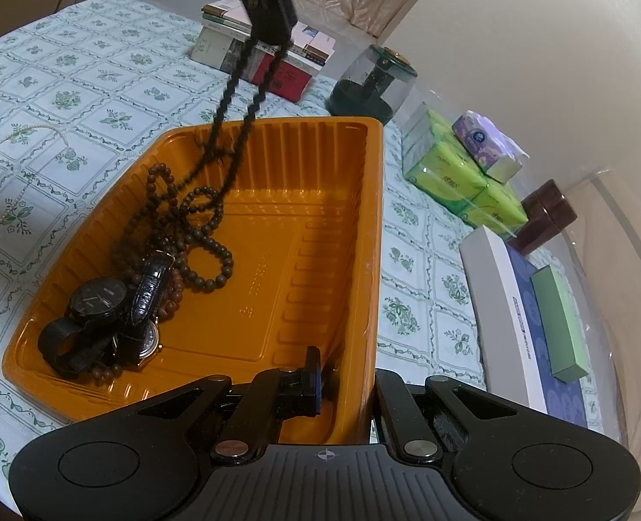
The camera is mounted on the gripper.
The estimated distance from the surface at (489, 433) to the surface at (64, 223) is 0.305 metres.
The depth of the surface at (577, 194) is 1.273 metres.
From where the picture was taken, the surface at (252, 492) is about 0.040 metres away.
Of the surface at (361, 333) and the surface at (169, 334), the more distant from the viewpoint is the surface at (169, 334).
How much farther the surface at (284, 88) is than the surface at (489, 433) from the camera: 0.445 metres.
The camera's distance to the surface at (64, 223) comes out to 0.209 metres.
